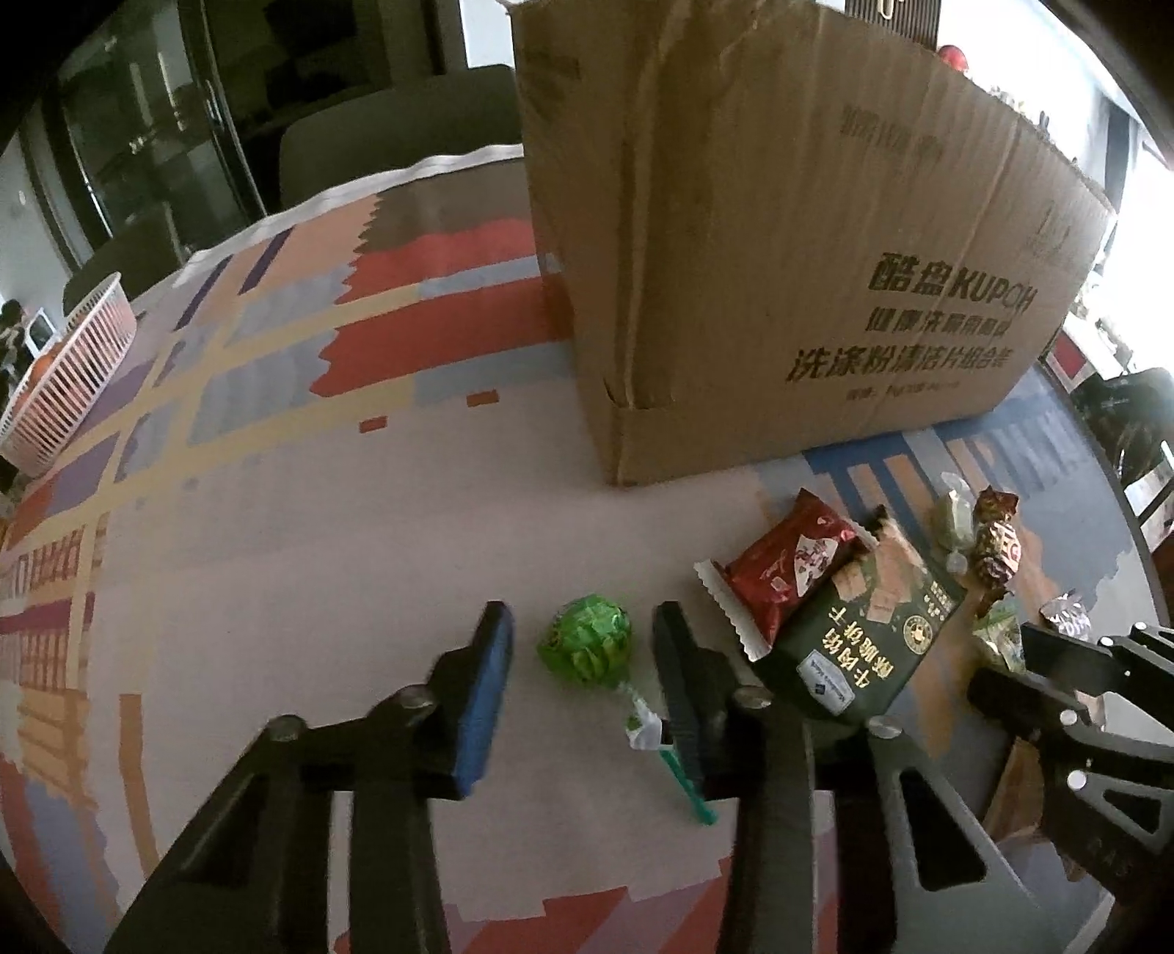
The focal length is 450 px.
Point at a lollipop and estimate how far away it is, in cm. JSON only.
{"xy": [588, 650], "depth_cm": 10.8}
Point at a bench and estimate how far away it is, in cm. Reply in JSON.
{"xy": [309, 514], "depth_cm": 15.8}
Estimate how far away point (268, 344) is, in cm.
22.3
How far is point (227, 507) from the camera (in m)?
0.161
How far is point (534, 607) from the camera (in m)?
0.138
